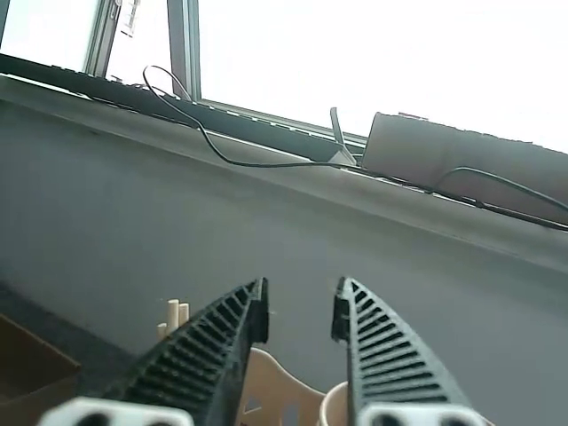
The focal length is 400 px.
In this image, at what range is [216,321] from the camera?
105 mm

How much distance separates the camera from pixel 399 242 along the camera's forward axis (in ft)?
1.196

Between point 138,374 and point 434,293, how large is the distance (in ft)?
1.031

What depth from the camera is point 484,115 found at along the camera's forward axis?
67.2 cm

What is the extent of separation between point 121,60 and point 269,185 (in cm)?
51.0

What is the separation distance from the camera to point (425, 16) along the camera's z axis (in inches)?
25.53

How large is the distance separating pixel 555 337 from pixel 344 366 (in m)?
0.179

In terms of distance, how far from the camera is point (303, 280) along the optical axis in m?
0.400

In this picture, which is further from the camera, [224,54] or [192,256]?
[224,54]

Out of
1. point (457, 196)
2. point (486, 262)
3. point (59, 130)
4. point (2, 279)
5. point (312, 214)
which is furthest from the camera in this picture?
point (2, 279)

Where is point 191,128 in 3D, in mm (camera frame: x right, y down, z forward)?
(-101, -83, 390)

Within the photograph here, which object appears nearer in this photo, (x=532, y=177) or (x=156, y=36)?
(x=532, y=177)

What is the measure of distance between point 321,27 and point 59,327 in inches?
24.67

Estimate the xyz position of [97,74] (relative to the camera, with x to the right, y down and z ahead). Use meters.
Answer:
(-0.344, -0.243, 0.700)

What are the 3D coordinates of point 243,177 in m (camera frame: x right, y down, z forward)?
(-0.054, -0.038, 0.421)

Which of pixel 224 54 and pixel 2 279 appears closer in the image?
pixel 2 279

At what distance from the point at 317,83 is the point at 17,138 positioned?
49.6cm

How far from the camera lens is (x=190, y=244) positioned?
44.9cm

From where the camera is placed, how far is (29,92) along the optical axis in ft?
1.560

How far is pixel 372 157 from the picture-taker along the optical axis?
33.2 centimetres

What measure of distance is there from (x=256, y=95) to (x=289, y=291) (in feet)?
1.751

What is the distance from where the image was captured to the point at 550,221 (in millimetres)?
286

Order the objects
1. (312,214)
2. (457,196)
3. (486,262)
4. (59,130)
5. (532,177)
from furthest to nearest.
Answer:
(59,130)
(312,214)
(486,262)
(457,196)
(532,177)
